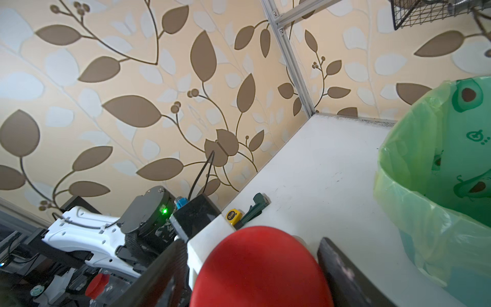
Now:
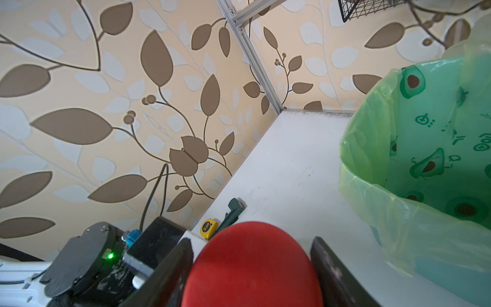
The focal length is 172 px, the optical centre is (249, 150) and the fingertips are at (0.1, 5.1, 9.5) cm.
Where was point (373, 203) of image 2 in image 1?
[410, 210]
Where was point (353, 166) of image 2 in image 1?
[392, 173]
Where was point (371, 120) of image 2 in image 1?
[415, 131]
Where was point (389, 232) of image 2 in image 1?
[425, 239]
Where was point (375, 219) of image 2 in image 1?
[411, 226]
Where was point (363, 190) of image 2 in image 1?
[401, 196]
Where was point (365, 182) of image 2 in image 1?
[404, 188]
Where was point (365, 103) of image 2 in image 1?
[411, 113]
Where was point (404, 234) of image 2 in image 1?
[442, 242]
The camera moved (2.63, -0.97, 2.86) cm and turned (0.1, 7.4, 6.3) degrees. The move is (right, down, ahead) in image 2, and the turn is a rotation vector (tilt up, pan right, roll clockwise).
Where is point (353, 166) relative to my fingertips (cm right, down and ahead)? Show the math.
Same point in image 1: (392, 173)
Lens distortion: small
Corrected for the turn = (392, 173) rotated by (-0.1, -7.4, -6.3) degrees = (359, 158)
Shift in y = 158 - 166 = -8 px, too small to triangulate
Estimated depth ~ 23.0 cm
Right of the camera = (x - centre x) * depth / focal length = (353 - 249) * 23.0 / 172 = 13.9 cm
Down from the camera = (y - centre y) * depth / focal length = (166 - 150) * 23.0 / 172 = 2.1 cm
From the fingertips = (right, down, depth) - fingertips = (13.9, 2.1, 23.0) - (0.1, 5.1, 9.5) = (13.8, -3.0, 13.5) cm
If I closed now, would that point be between the fingertips? no
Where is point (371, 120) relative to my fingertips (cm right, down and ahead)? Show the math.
Same point in image 1: (415, 131)
Lens distortion: small
Corrected for the turn = (415, 131) rotated by (-0.1, -7.4, -6.3) degrees = (374, 118)
Shift in x = 374 - 371 = 3 px, too small to triangulate
Estimated depth ~ 25.9 cm
Right of the camera ~ 18.4 cm
Down from the camera ~ -4.1 cm
From the fingertips = (right, down, depth) - fingertips = (18.4, -4.1, 25.9) - (0.1, 5.1, 9.5) = (18.3, -9.2, 16.4) cm
If I closed now, would that point be between the fingertips? no
